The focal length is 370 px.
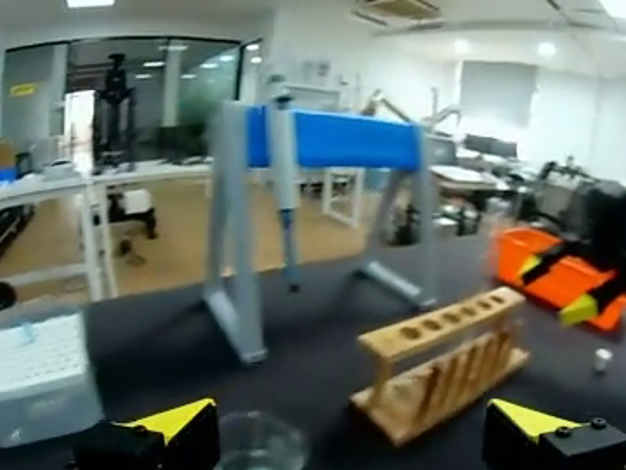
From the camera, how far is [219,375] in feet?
1.185

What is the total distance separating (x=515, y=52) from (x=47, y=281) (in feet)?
19.779

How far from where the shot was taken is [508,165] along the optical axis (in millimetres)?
4937

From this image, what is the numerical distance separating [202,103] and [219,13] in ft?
4.912

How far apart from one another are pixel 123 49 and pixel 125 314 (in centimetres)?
575.0

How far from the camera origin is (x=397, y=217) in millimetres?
3299

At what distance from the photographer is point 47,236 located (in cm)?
281.8

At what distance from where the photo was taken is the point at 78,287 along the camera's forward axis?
6.631 feet

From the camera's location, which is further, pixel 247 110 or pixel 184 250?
pixel 184 250

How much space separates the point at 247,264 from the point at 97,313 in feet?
0.832

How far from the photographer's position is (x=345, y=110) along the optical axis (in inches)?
206.12

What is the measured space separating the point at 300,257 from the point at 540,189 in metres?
1.899

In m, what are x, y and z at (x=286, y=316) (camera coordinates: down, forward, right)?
(0.109, 0.488, -0.036)

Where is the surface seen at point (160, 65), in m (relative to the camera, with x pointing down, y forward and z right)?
(-2.670, 4.962, -2.405)

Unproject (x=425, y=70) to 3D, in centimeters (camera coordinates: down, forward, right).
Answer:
(-289.6, 572.1, 186.4)

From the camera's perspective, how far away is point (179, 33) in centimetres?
486.3

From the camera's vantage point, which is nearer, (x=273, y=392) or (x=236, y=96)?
(x=273, y=392)

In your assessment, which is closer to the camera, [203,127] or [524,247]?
[524,247]

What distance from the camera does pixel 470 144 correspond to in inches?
229.40

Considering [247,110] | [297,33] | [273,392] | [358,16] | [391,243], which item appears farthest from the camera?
[297,33]

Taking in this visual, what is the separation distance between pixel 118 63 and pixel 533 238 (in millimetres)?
3219

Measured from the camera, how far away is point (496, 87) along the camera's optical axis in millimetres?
5307

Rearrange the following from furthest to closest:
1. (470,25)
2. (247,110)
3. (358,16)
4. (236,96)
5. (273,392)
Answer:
(236,96) → (358,16) → (470,25) → (247,110) → (273,392)
